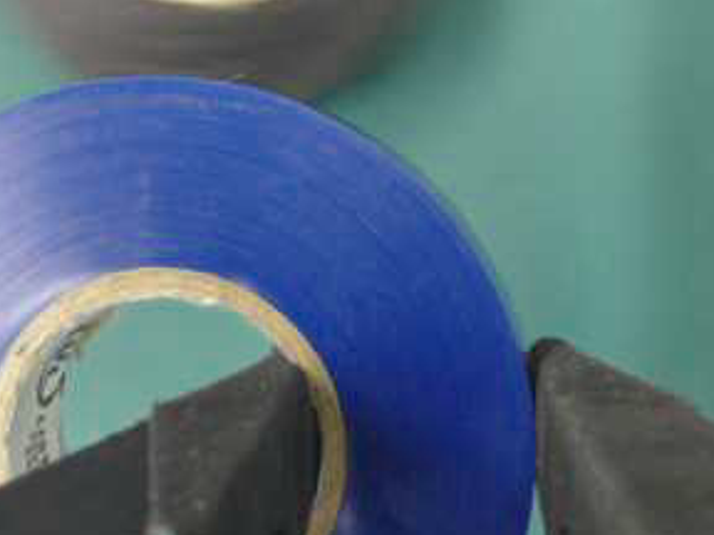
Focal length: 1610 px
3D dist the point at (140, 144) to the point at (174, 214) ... 0.8 centimeters
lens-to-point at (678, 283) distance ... 25.4 centimeters
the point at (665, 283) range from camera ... 25.4 centimeters
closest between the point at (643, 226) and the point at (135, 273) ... the point at (135, 273)
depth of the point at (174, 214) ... 15.5 centimeters
